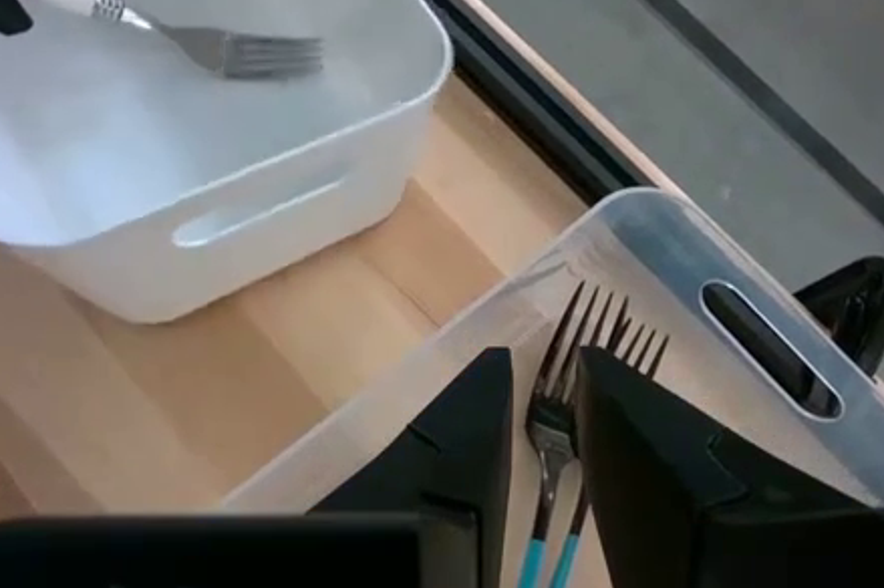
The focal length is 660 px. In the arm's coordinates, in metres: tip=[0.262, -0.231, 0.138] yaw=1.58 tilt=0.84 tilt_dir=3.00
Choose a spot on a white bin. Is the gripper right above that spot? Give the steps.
White bin: pixel (172, 176)
Spot straight below the gripper: (457, 494)
Offset right in the picture ≈ -0.117 m
Offset up in the picture ≈ 0.113 m
Picture right, in the arm's axes = (cos(yaw), sin(yaw)) = (cos(1.58), sin(1.58)) = (-0.009, 1.000)
Picture up, in the arm's axes = (-sin(yaw), cos(yaw)) = (-1.000, -0.009)
Move = offset right · picture right + offset up · picture up = -0.117 · (-0.009, 1.000) + 0.113 · (-1.000, -0.009) = (-0.112, -0.118) m
Target = tip + move = (0.262, -0.231) + (-0.112, -0.118) = (0.150, -0.349) m
Length of the move = √((-0.112)² + (-0.118)²) = 0.163 m
Lined up (within 0.02 m)? 0.163 ≥ 0.02, so no
